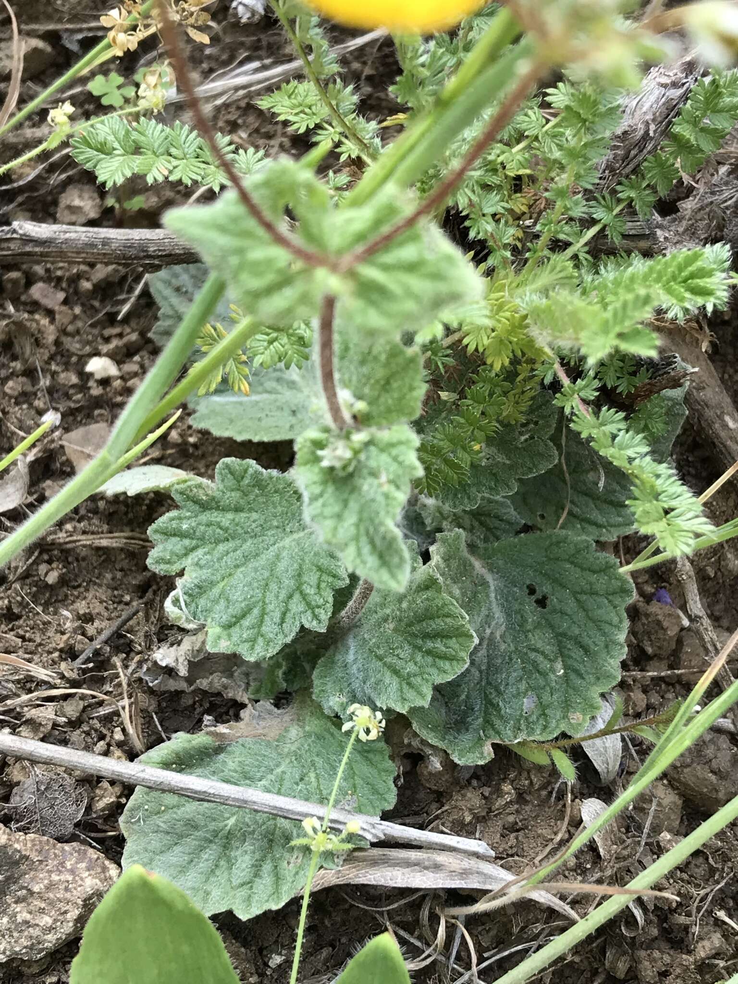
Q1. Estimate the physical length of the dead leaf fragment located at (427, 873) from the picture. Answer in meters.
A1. approximately 0.060 meters

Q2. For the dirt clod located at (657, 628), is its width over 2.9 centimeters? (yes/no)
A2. no

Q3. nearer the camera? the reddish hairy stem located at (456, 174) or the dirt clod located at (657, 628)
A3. the reddish hairy stem

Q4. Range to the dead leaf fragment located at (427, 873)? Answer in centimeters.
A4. approximately 27.6 centimeters

